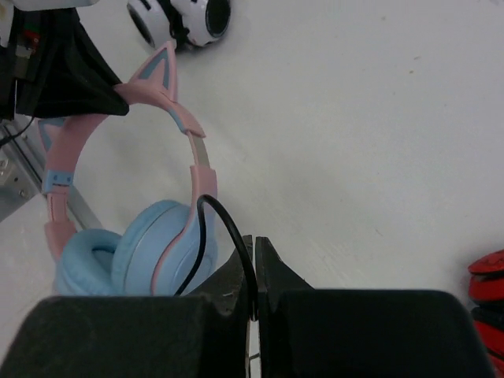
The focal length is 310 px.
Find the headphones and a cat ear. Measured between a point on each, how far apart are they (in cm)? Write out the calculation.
Headphones: pixel (197, 23), depth ≈ 43.6 cm
Cat ear: pixel (156, 72), depth ≈ 25.9 cm
Offset across the image ≈ 13.9 cm
Depth offset = 43.6 - 25.9 = 17.7 cm
Straight-line distance = sqrt(offset across the image^2 + depth offset^2) = sqrt(13.9^2 + 17.7^2) = 22.5 cm
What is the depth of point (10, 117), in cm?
22.4
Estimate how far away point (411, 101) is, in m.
0.45
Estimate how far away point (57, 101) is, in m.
0.25
